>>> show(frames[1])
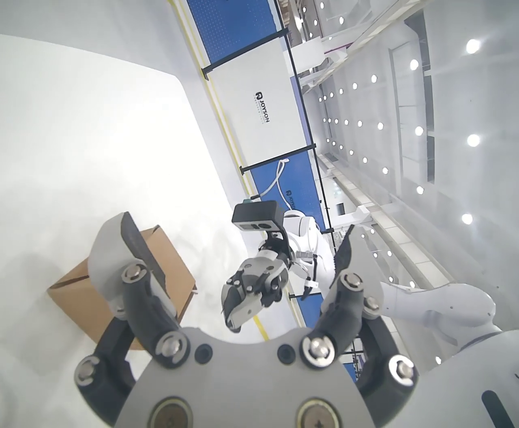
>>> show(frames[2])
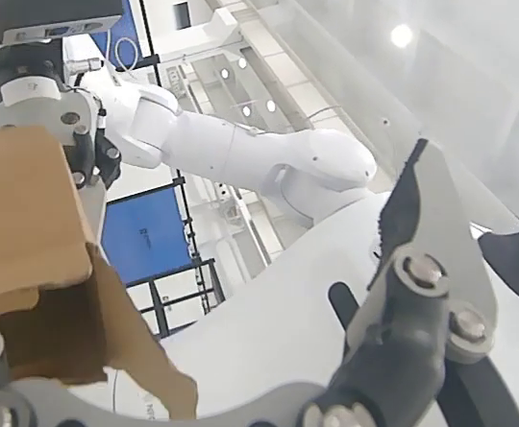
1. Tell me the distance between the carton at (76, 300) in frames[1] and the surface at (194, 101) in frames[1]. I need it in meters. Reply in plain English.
Roughly 2.37 metres.
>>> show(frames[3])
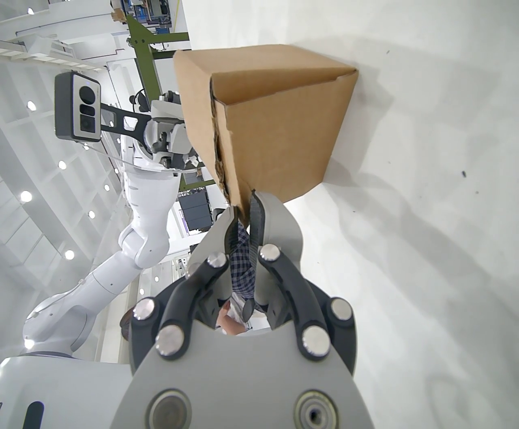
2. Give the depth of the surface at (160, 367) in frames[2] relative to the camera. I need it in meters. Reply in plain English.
The depth is 0.17 metres.
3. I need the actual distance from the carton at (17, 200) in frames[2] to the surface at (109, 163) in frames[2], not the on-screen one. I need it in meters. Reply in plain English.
Estimated: 0.09 metres.
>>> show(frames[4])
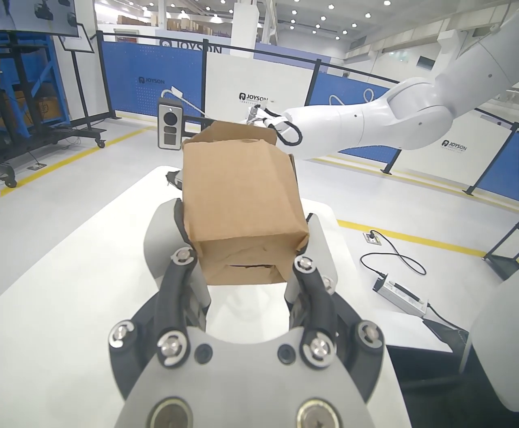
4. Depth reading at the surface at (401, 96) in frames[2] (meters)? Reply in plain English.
5.21 metres.
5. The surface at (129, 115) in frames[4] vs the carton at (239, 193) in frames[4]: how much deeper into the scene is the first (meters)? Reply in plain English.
2.90 metres behind.
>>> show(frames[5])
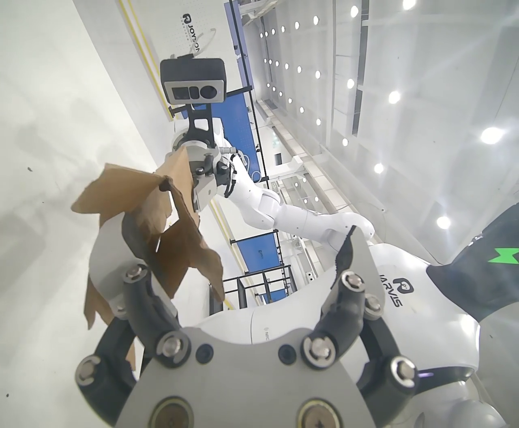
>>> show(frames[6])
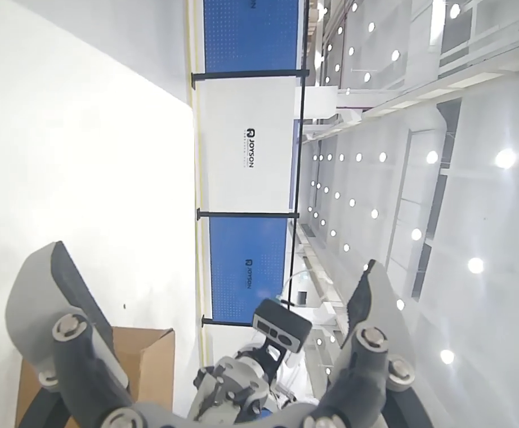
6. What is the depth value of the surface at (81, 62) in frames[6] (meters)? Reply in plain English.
Looks like 0.21 metres.
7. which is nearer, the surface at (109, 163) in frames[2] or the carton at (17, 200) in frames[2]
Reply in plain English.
The closer one is the carton at (17, 200) in frames[2].
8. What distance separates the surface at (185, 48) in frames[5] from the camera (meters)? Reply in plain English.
The depth is 2.15 metres.
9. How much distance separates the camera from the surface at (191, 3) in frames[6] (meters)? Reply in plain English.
Its depth is about 2.70 metres.
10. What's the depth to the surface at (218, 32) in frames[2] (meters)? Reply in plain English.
Close to 6.50 metres.
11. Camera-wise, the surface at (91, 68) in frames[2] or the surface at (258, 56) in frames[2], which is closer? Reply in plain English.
Should be the surface at (91, 68) in frames[2].
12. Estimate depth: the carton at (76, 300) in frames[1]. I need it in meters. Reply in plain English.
It's about 0.15 metres away.
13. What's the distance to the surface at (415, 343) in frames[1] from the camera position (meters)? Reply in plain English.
That's 4.54 metres.
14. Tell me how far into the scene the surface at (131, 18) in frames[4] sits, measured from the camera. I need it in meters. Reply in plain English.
Around 3.32 metres.
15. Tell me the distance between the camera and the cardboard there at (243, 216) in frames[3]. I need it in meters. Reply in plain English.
About 0.12 metres.
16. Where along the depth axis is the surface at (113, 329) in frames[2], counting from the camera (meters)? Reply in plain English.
Around 0.19 metres.
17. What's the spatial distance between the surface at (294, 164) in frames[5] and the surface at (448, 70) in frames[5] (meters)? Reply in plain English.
roughly 4.32 metres
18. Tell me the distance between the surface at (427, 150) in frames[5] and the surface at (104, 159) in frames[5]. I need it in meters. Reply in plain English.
Approximately 4.58 metres.
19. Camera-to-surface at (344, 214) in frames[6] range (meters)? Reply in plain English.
The camera is 7.37 metres from the surface at (344, 214) in frames[6].
